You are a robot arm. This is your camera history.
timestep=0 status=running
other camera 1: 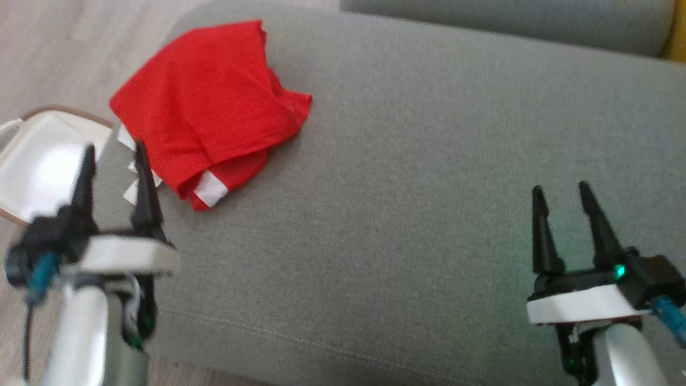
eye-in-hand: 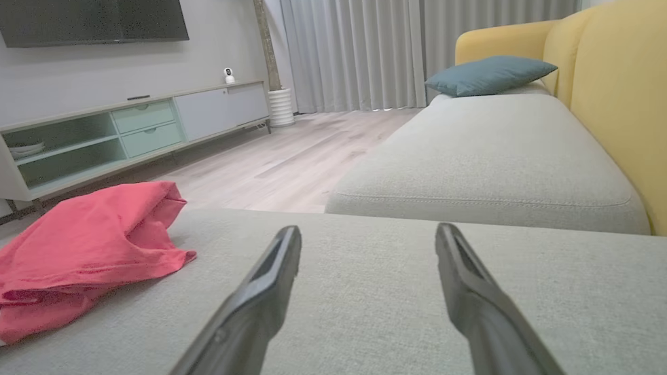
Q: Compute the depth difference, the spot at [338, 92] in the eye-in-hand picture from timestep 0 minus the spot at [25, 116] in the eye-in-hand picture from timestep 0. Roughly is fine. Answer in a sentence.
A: How much farther the spot at [338, 92] in the eye-in-hand picture from timestep 0 is than the spot at [25, 116] in the eye-in-hand picture from timestep 0 from the camera: 2.1 m.
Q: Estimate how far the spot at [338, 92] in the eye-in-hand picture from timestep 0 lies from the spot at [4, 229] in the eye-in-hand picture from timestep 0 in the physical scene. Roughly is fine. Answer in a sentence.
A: The distance separating the spot at [4, 229] in the eye-in-hand picture from timestep 0 and the spot at [338, 92] in the eye-in-hand picture from timestep 0 is roughly 3.2 m.
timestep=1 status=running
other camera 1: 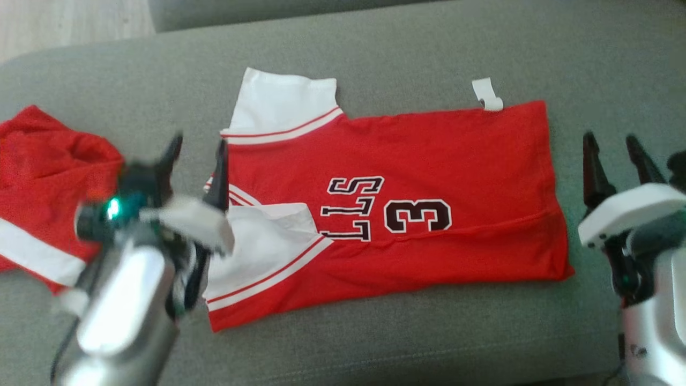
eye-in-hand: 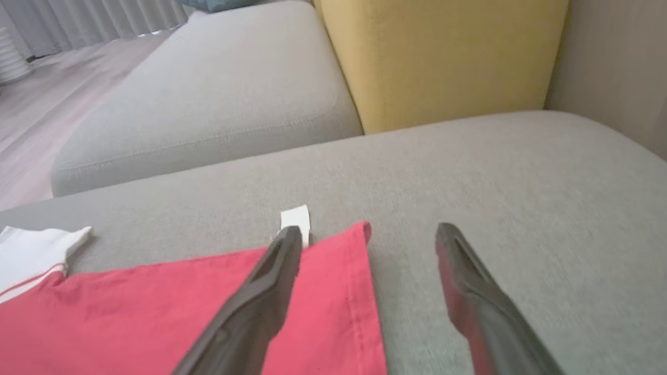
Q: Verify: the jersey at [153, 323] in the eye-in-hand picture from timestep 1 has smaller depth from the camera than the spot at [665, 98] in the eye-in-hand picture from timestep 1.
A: yes
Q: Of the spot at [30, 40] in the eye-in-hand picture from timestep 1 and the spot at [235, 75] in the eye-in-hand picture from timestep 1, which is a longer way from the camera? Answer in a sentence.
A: Of the spot at [30, 40] in the eye-in-hand picture from timestep 1 and the spot at [235, 75] in the eye-in-hand picture from timestep 1, the one with the larger depth is the spot at [30, 40] in the eye-in-hand picture from timestep 1.
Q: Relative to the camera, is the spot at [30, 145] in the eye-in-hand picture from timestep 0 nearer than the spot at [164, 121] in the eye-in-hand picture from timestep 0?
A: yes
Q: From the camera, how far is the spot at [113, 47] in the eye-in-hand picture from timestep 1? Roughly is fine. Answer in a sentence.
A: The distance from the camera to the spot at [113, 47] in the eye-in-hand picture from timestep 1 is 3.1 m.
